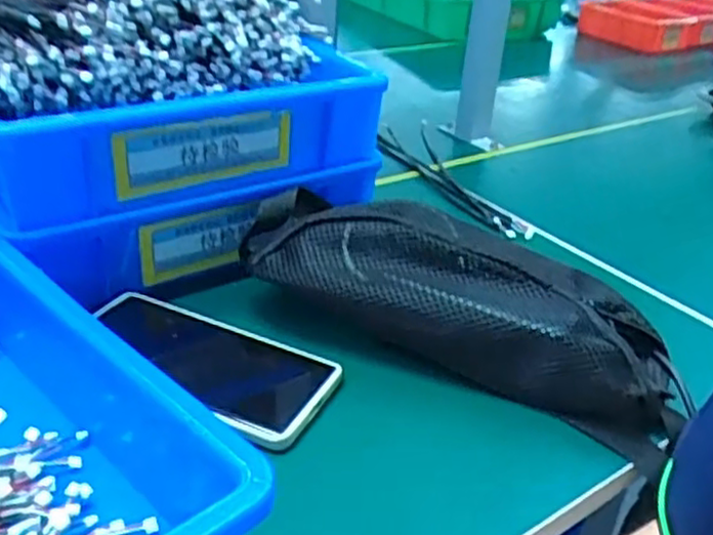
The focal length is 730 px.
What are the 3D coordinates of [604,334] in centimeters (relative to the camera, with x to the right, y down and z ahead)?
(15.1, 4.1, 43.8)

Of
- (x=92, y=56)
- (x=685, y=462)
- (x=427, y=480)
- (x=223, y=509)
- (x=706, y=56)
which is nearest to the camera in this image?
(x=223, y=509)

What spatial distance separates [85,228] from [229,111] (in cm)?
12.1

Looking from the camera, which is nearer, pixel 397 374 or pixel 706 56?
pixel 397 374

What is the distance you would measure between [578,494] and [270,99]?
1.058 feet

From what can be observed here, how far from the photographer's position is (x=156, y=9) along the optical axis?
0.55m

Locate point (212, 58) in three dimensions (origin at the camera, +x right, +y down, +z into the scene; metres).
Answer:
(-0.111, -0.161, 0.574)

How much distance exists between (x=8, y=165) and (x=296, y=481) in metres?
0.25

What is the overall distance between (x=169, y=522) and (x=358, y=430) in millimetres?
118

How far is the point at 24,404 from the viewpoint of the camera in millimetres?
428

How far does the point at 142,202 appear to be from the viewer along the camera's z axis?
1.625 ft

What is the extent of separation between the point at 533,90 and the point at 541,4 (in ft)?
1.11

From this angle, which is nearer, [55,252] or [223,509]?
[223,509]

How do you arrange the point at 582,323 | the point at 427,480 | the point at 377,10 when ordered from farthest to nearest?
the point at 377,10, the point at 582,323, the point at 427,480

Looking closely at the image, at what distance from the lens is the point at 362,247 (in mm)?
479

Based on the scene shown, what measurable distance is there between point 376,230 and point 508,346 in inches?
4.54

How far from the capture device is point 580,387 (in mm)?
430

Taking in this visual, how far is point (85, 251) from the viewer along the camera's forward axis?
486 mm

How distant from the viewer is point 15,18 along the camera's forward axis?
0.54 metres

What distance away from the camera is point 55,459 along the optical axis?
0.39 m

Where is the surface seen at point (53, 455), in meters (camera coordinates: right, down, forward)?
(-0.157, 0.098, 0.391)

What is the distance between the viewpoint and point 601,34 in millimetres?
1404

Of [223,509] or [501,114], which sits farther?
[501,114]
